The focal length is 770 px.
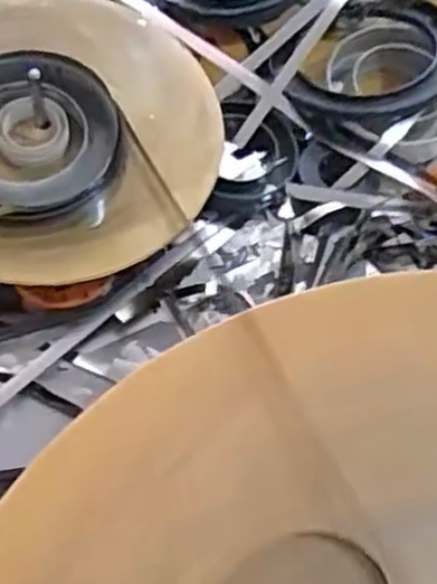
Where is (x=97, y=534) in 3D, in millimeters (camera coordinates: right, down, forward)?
(-79, 159, 483)

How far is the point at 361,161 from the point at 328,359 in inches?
9.00

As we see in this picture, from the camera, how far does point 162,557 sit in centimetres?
48.2

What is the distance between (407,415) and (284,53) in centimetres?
36.5

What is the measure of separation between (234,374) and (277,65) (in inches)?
13.28

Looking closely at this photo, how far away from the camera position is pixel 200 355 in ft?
1.775

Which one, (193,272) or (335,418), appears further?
(193,272)

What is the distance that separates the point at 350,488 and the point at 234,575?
0.324 ft

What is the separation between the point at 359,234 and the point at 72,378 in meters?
0.278

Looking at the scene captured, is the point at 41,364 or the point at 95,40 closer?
the point at 41,364

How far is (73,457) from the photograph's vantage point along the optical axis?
1.636 feet

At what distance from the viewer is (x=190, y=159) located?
2.145ft

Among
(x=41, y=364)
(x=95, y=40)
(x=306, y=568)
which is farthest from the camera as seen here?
(x=95, y=40)

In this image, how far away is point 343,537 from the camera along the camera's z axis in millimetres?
500

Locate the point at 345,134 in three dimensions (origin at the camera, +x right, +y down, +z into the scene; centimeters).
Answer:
(10.7, -13.1, 69.3)

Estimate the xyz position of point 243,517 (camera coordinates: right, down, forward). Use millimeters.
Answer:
(16, 150, 499)

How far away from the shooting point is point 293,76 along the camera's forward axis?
0.727 meters

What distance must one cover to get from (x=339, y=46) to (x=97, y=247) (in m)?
0.324

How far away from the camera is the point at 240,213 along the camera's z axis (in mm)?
685

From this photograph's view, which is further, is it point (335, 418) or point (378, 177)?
point (378, 177)

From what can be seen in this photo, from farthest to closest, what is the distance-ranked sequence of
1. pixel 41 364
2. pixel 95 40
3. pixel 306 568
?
pixel 95 40 > pixel 41 364 > pixel 306 568

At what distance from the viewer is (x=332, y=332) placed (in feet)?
1.827

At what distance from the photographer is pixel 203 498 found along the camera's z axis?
1.644 ft
